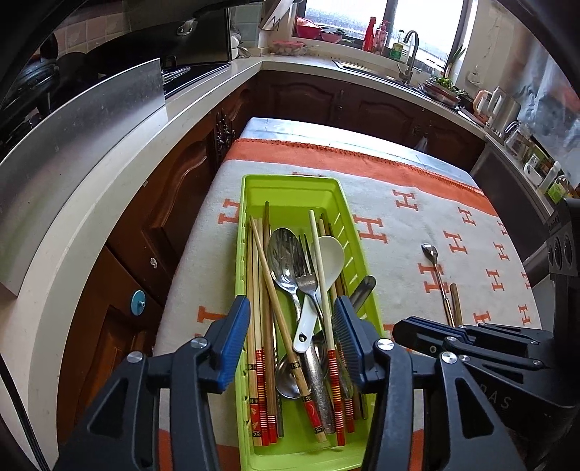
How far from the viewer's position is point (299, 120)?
0.805 metres

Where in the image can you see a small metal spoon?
[437, 275]

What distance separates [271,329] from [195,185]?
34.1cm

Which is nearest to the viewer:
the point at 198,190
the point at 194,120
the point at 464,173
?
the point at 194,120

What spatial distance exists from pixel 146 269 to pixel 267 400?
24.0 centimetres

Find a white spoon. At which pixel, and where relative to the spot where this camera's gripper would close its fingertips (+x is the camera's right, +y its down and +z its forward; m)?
(330, 257), offset (0.043, -0.023, 0.093)

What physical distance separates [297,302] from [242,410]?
11.0 cm

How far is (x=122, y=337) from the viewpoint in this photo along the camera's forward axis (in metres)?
0.213

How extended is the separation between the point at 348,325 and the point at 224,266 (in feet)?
0.544

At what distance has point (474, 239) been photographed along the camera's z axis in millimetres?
310

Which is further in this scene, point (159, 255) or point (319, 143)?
point (319, 143)

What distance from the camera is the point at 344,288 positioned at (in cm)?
21.8

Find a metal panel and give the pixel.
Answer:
(83, 120)

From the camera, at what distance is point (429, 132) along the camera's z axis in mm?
749

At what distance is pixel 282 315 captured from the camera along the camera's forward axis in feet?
0.611

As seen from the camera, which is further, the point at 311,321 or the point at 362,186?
the point at 362,186

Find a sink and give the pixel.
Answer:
[410, 69]

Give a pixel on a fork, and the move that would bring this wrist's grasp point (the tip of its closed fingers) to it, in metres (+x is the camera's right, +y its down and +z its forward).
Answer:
(306,275), offset (0.018, -0.006, 0.079)

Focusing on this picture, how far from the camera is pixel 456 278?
0.829 feet

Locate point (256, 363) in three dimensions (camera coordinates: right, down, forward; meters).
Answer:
(-0.027, 0.099, 0.168)

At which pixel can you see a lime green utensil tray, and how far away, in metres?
(294, 188), 0.268 metres

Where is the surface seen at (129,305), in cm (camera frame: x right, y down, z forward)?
(-20.5, 7.7, 22.6)

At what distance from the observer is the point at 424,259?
0.871 feet
